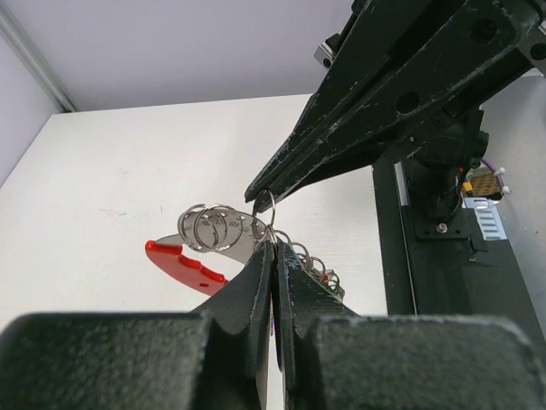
Of the spot at pixel column 350, row 393 and the spot at pixel column 447, row 299, the more remote from the camera is the spot at pixel column 447, row 299.
The camera is separated from the spot at pixel column 53, row 73 by 78.2 cm.
The spot at pixel column 116, row 262 appears at a camera distance of 53.4 cm.
Measured from the camera, the spot at pixel column 448, row 93 is 12.9 cm away.
The offset in depth of the spot at pixel column 436, row 150 relative to the spot at pixel column 445, row 349 is 39.3 cm.
